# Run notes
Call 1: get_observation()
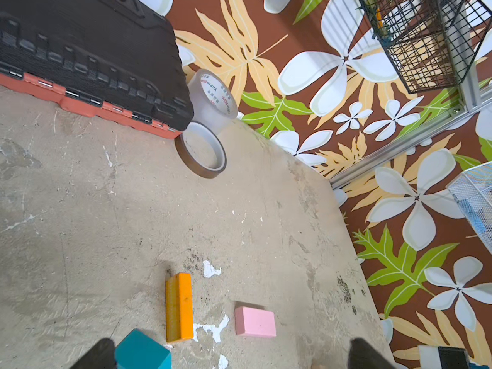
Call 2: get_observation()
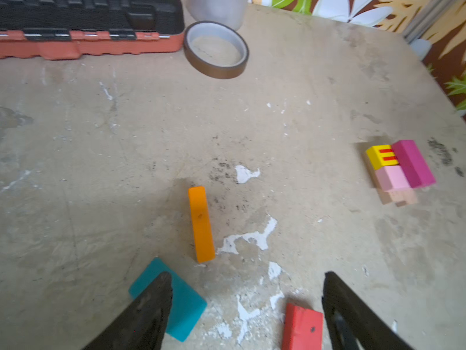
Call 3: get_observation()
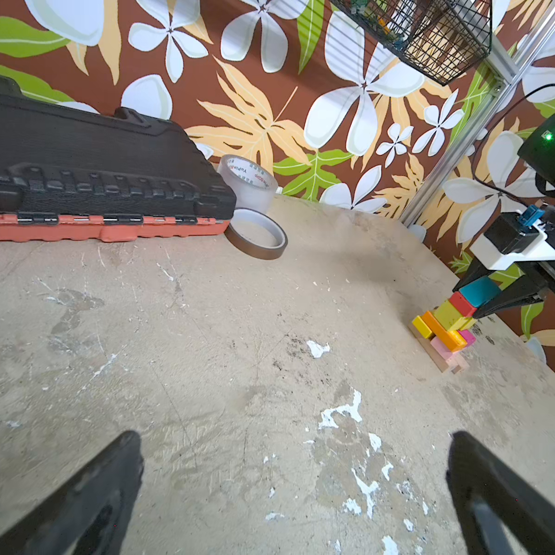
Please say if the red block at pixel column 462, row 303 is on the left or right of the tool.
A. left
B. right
B.
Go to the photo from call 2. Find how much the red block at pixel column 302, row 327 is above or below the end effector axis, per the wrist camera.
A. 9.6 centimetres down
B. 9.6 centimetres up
A.
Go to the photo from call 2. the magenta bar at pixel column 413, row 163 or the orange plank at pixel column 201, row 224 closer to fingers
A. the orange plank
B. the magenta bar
A.
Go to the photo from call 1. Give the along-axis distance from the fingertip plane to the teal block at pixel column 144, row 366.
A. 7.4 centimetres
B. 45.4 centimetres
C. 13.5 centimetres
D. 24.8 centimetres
A.
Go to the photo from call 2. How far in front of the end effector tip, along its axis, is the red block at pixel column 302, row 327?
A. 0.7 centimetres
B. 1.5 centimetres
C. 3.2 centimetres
C.
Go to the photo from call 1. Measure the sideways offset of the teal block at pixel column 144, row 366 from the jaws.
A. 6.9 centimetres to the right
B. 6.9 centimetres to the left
B.
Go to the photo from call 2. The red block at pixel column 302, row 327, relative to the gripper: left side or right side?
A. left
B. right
B.
